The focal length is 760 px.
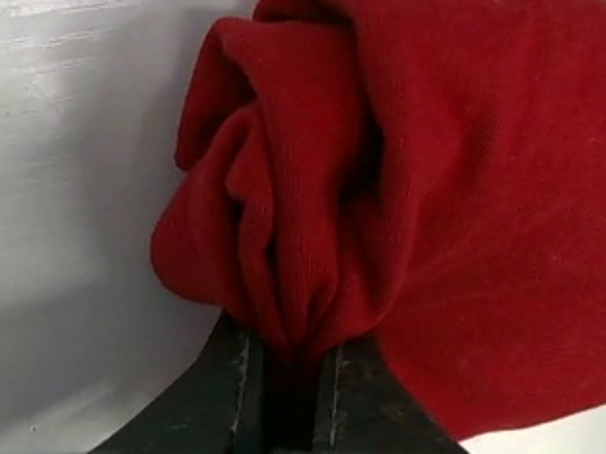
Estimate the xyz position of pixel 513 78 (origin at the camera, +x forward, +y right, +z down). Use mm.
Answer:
(128, 36, -25)

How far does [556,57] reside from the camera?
5.29 inches

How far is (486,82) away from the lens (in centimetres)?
12.4

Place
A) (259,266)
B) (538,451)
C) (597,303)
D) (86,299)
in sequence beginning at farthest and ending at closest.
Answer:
1. (538,451)
2. (597,303)
3. (86,299)
4. (259,266)

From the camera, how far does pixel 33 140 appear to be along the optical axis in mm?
121

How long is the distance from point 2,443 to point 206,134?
66 millimetres

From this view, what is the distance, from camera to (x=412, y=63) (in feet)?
0.38

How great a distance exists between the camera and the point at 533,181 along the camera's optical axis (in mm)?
138

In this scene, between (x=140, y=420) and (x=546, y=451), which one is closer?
(x=140, y=420)

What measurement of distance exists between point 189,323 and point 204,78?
51 mm

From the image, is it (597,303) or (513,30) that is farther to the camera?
(597,303)

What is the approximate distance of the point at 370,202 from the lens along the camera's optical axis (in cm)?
11.7

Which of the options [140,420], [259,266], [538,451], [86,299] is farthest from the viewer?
[538,451]

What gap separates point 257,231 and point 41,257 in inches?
1.65

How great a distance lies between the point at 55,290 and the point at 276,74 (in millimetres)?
55

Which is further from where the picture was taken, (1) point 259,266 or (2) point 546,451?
(2) point 546,451

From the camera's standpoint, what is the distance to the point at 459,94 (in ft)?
0.40

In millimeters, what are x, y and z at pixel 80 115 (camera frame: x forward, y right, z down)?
(124, -36, -18)

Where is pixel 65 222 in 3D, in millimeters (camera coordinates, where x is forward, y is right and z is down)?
(129, -40, -1)

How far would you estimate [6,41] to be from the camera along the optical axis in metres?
0.11

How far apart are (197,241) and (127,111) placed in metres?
0.03

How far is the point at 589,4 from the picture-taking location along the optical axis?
0.14 m

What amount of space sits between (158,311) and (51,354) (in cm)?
2.1
